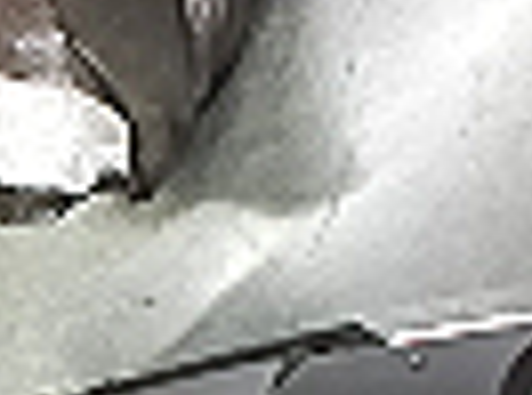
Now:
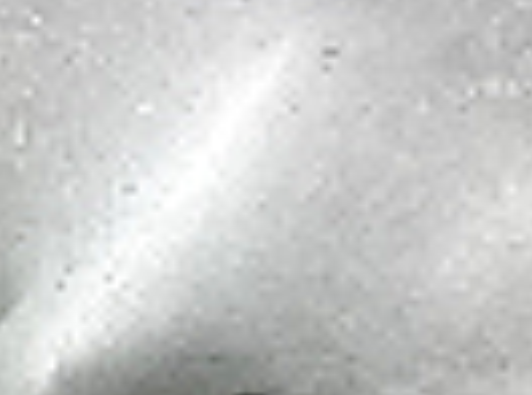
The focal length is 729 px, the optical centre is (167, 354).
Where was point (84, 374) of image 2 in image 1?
[467, 218]
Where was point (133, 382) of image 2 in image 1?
[521, 229]
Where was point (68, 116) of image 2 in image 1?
out of view
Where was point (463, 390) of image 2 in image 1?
out of view
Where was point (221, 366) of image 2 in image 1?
out of view
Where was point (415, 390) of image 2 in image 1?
out of view
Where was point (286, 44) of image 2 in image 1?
out of view
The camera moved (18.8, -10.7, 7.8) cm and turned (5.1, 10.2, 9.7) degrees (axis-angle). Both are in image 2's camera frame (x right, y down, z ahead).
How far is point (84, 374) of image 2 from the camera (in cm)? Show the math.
In image 1: (467, 218)
Lens distortion: small
Without the rotation = (467, 218) rotated by (-5.1, -10.2, -9.7) degrees = (302, 255)
Parallax in x = 302 - 84 = 218 px
Pixels from centre = 302 - 167 = 135 px
Depth = (focal length × move right - pixels from centre × move ahead) / parallax = (729 × 18.8 - 135 × 7.8) / 218 = (13705.2 - 1053) / 218 = 12652.2 / 218 = 58.0 cm
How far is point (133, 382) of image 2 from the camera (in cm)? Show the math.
In image 1: (521, 229)
Lens distortion: small
Without the rotation = (521, 229) rotated by (-5.1, -10.2, -9.7) degrees = (351, 258)
Parallax in x = 351 - 133 = 218 px
Pixels from centre = 351 - 167 = 184 px
Depth = (focal length × move right - pixels from centre × move ahead) / parallax = (729 × 18.8 - 184 × 7.8) / 218 = (13705.2 - 1435.2) / 218 = 12270 / 218 = 56.3 cm
